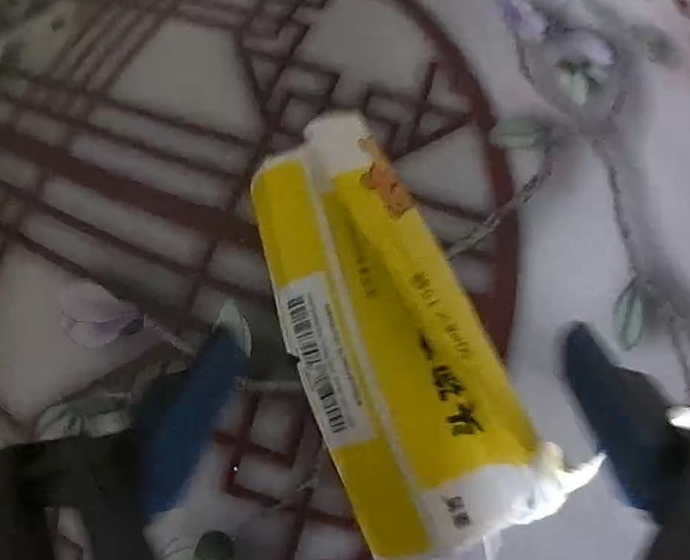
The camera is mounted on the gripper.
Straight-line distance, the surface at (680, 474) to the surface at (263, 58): 8.5 inches.
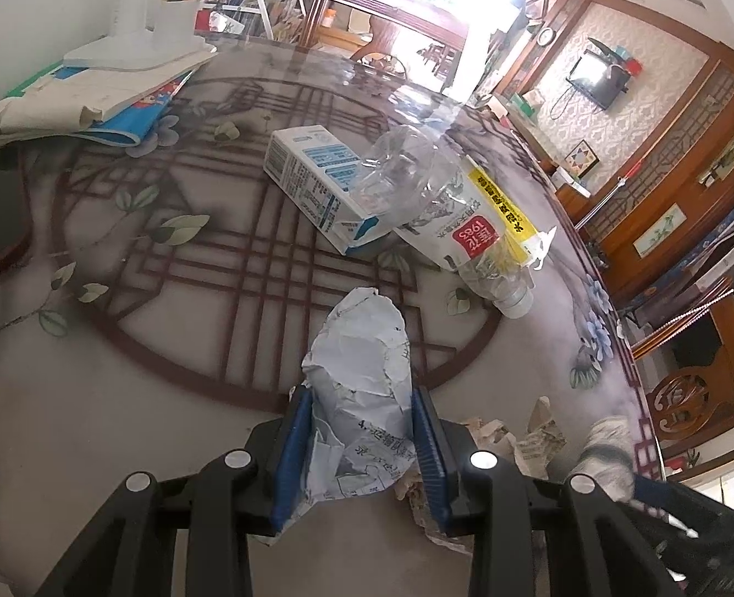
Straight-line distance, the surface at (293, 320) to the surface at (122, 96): 10.9 inches.
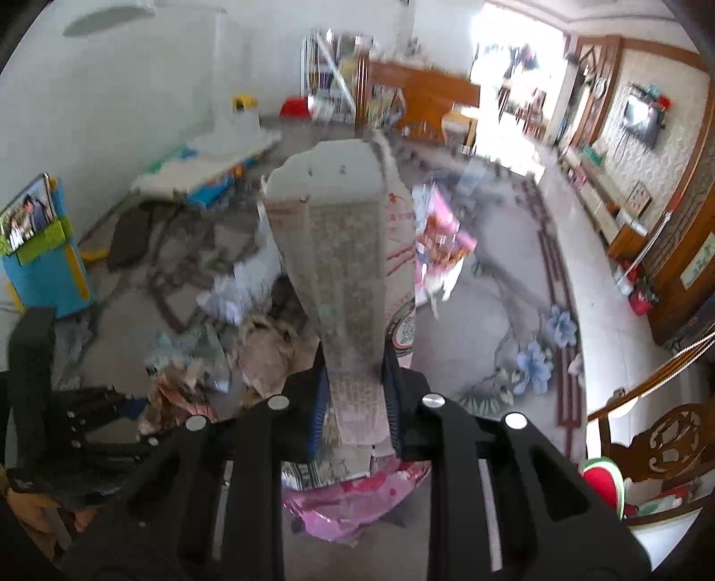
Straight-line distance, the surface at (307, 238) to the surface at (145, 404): 8.4 inches.
